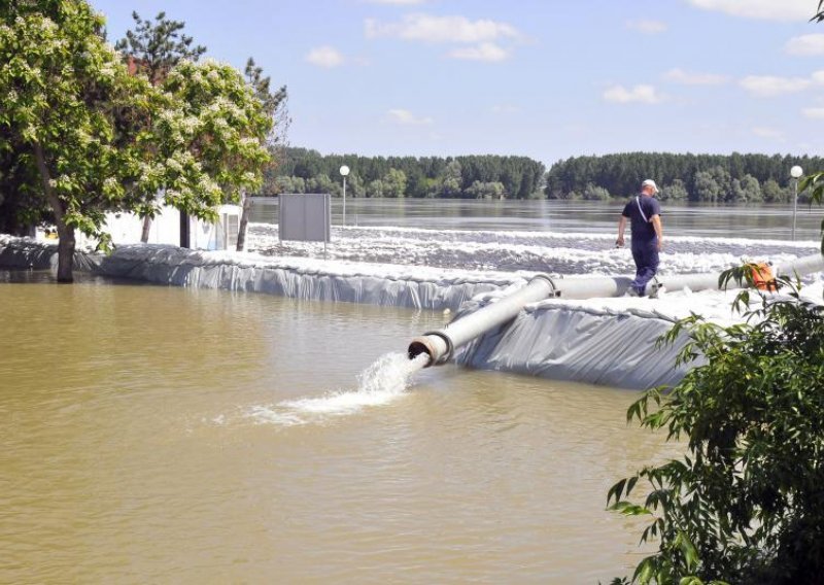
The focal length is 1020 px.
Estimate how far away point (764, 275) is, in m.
4.46
